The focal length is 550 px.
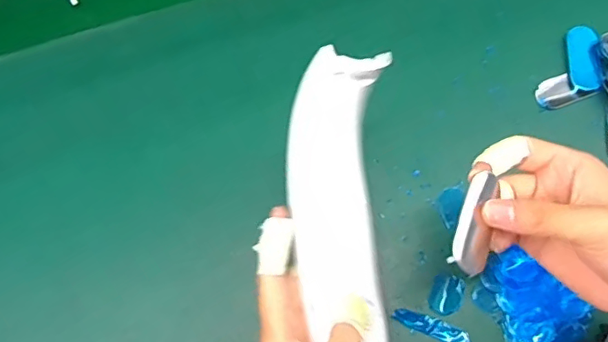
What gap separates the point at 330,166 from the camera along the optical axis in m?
0.34

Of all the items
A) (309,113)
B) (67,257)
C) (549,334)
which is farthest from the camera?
(67,257)

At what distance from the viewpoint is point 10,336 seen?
413 millimetres

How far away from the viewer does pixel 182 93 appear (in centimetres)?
45.7

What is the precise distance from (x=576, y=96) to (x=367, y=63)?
21.2cm

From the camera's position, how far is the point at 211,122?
449 millimetres

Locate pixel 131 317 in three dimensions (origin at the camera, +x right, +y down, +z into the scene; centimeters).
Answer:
(-12.9, 11.0, 41.3)

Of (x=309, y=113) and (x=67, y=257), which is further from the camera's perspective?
(x=67, y=257)

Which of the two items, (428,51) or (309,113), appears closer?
(309,113)

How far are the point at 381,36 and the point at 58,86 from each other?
26.8 cm

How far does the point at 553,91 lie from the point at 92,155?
0.37 meters

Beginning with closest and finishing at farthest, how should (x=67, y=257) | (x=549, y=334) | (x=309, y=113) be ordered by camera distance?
(x=309, y=113)
(x=549, y=334)
(x=67, y=257)

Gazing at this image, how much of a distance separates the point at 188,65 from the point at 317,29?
113 mm

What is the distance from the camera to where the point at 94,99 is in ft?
1.49

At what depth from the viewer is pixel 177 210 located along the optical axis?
17.04 inches

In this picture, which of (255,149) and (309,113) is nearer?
(309,113)

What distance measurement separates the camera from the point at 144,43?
474 mm

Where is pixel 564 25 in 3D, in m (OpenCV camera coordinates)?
(0.224, -0.125, 0.463)

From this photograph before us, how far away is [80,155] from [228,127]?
0.12 metres

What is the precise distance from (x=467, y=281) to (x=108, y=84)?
0.33 metres

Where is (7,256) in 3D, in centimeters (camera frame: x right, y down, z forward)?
(-22.4, 6.5, 42.6)

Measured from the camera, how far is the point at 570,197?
30.1cm

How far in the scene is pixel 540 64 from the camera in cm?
44.6
